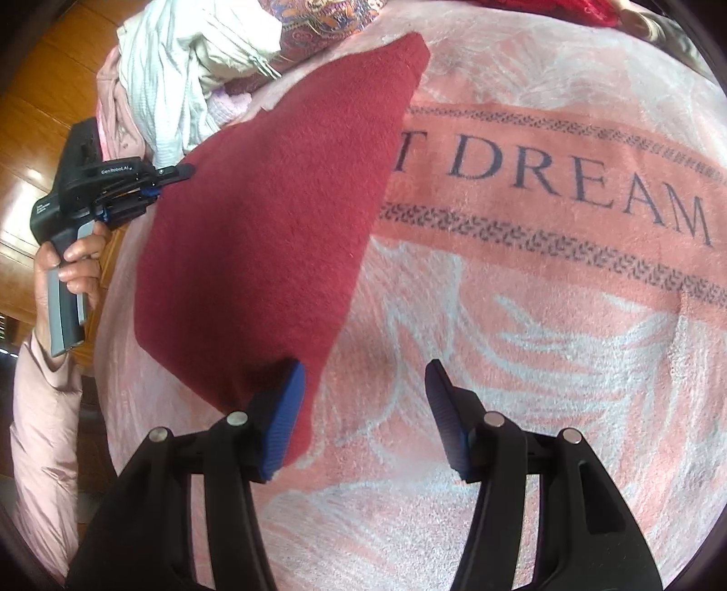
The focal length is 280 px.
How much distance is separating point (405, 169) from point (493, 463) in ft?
0.578

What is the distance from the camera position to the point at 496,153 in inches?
5.80

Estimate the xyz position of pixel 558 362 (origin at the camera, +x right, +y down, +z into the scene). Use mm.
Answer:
(88, 28, 103)

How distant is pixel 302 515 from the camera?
0.137 m

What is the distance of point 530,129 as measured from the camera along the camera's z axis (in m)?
0.142

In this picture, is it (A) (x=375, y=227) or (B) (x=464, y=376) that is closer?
(B) (x=464, y=376)

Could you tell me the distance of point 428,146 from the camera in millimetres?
172

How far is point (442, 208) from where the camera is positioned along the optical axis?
153 mm

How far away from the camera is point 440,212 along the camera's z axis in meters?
0.153

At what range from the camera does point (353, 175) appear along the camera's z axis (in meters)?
0.140

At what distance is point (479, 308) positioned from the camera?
0.130 meters

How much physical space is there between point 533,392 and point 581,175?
0.419ft

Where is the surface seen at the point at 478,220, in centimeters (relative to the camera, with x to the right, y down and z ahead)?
(6.3, -4.4, 14.0)

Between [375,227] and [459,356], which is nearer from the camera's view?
[459,356]

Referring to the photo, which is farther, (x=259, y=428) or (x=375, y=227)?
(x=375, y=227)

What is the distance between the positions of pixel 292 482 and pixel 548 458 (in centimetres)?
15.1

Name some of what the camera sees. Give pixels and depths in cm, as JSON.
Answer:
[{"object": "folded maroon knit garment", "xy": [273, 227], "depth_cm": 13.4}, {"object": "pink blanket", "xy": [545, 318], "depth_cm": 11.1}]

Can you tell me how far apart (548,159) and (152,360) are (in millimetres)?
428
